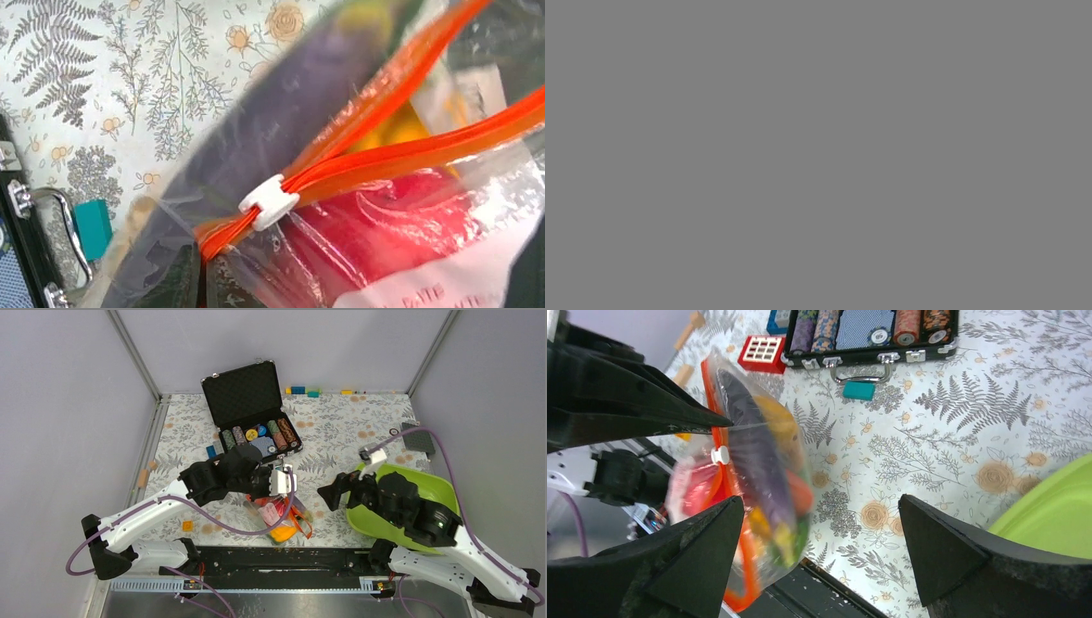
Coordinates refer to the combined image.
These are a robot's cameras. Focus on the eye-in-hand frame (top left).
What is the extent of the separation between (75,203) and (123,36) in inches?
6.08

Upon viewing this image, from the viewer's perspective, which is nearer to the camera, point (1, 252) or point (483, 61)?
point (483, 61)

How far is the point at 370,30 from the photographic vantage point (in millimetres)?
155

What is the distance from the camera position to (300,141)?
142mm

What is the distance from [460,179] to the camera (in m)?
0.14

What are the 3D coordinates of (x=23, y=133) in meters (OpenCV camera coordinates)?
(-0.236, -0.020, 0.417)

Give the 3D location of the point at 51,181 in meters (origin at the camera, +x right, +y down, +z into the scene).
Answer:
(-0.205, 0.025, 0.408)

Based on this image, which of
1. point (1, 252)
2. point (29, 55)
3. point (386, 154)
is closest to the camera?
point (386, 154)

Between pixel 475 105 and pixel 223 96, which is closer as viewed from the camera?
pixel 475 105

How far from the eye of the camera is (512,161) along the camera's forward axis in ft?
0.48

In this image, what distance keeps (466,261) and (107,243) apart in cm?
31.9

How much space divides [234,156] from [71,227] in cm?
29.9

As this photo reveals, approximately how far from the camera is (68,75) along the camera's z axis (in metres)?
0.41

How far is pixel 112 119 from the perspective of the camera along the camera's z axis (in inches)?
15.76

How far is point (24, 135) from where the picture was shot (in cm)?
41.6

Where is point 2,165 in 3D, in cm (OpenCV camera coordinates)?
(-23.5, 0.9, 37.9)

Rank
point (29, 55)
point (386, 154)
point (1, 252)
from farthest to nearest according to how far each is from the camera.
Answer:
point (29, 55)
point (1, 252)
point (386, 154)

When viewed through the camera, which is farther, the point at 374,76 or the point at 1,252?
the point at 1,252

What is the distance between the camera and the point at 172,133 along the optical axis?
38.9 centimetres

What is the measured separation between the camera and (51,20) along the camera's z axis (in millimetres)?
418

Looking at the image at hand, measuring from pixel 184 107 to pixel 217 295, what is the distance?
30.6 centimetres

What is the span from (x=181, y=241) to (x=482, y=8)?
113mm

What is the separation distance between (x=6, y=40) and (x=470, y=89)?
428 millimetres
